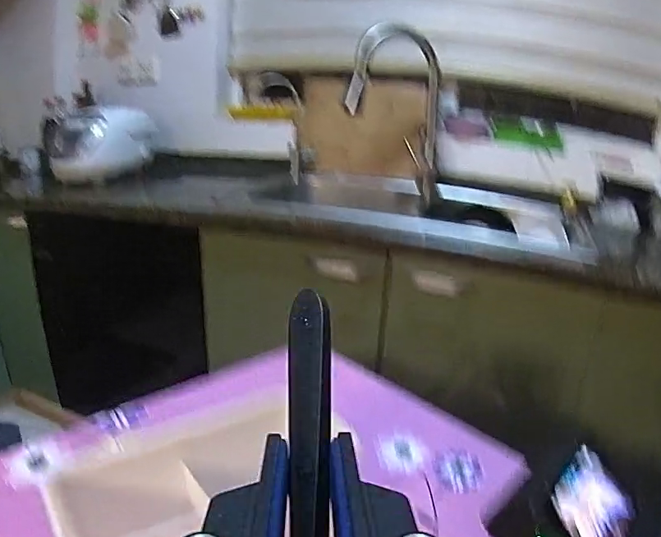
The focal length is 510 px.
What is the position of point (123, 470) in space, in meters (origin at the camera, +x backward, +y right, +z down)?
(-0.216, -0.100, 0.096)

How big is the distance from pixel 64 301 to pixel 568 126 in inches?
59.41

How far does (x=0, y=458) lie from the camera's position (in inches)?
15.24

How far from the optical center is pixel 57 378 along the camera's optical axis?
4.622ft

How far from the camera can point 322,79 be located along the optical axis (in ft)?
4.783

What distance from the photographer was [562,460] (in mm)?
214

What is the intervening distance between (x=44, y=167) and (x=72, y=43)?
50.1 cm

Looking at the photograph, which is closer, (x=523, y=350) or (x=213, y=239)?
(x=523, y=350)

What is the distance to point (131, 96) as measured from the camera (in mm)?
1642

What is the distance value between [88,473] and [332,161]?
1282 millimetres

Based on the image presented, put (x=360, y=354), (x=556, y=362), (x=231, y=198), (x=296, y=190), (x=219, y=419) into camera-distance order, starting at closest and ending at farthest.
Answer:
(x=219, y=419)
(x=556, y=362)
(x=360, y=354)
(x=231, y=198)
(x=296, y=190)

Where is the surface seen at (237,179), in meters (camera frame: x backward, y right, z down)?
(-1.367, -0.253, -0.249)

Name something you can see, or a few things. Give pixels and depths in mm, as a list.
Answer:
- black fork (309,446): 108 mm

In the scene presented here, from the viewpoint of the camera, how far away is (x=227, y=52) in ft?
5.058

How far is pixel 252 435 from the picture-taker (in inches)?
9.97

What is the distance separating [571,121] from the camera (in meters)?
1.298

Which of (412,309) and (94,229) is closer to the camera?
(412,309)

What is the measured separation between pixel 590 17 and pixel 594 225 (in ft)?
2.035
